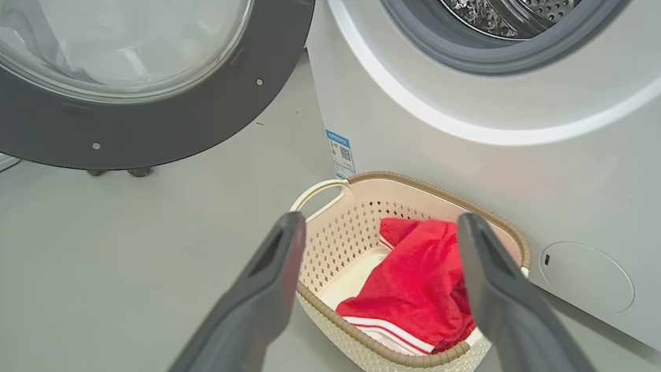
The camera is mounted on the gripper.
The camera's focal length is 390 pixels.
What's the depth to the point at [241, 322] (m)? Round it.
0.08m.
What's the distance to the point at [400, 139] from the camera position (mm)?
548mm.
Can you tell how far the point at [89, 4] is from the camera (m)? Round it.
0.39m.
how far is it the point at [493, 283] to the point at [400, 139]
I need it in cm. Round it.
48cm.
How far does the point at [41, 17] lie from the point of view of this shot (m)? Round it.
0.38m.
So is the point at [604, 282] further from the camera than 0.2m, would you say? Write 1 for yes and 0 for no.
1
